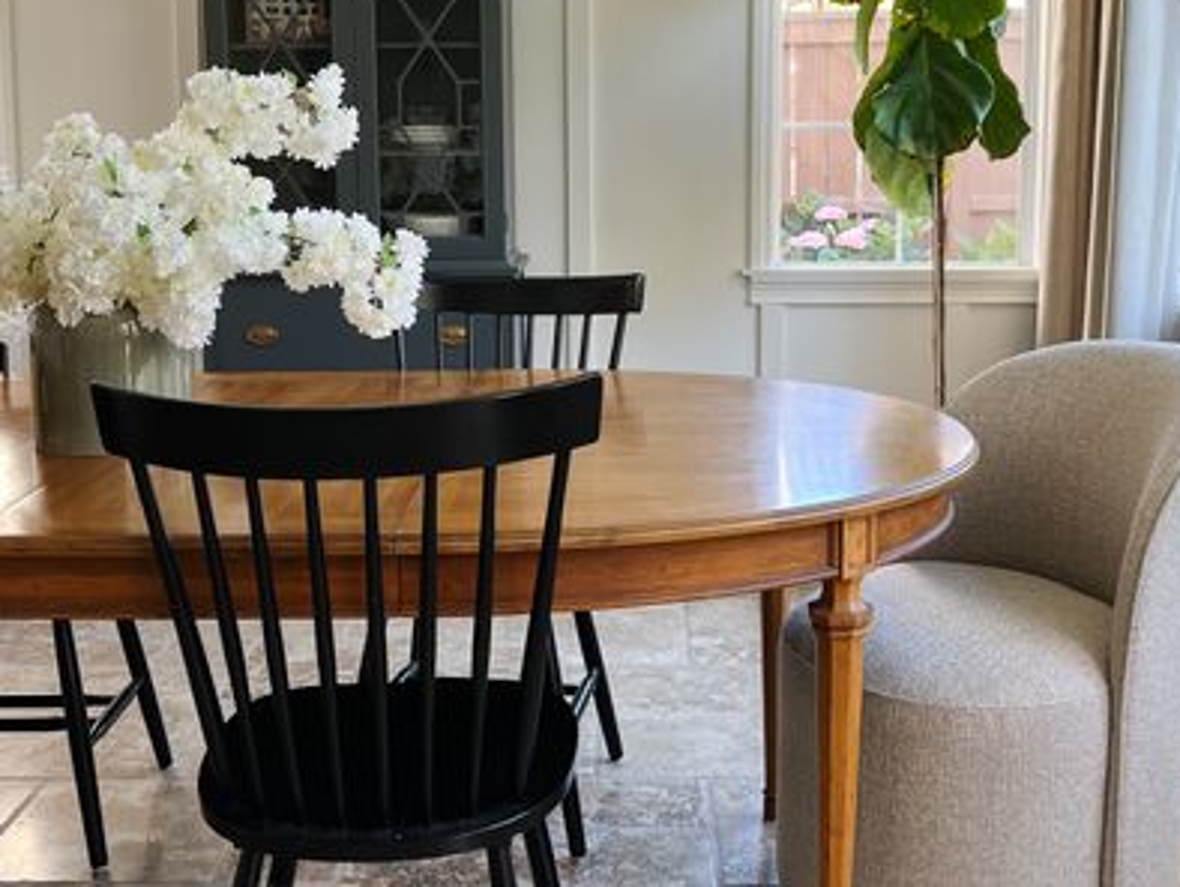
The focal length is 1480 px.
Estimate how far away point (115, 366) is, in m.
2.002
